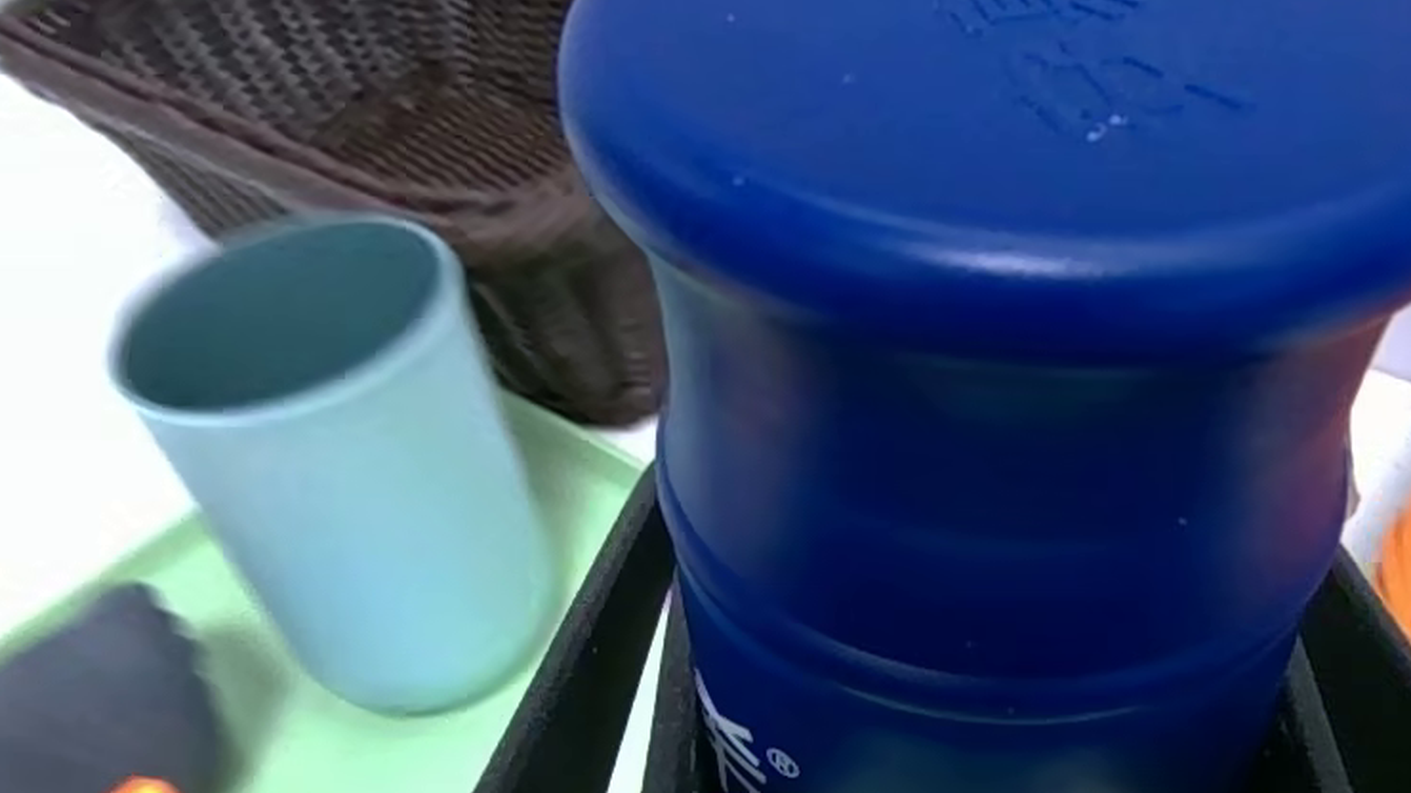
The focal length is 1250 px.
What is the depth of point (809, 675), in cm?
7.8
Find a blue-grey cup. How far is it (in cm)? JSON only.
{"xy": [338, 504], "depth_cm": 25.4}
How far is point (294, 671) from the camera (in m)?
0.33
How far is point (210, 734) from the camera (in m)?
0.29
